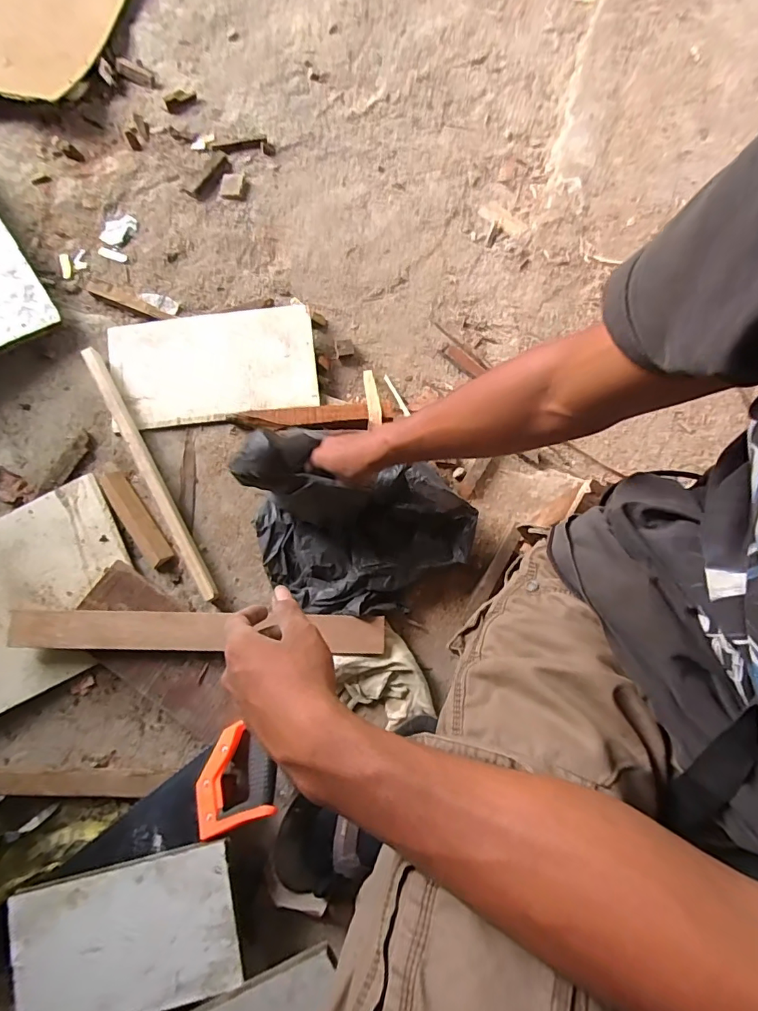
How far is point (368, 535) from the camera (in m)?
0.57
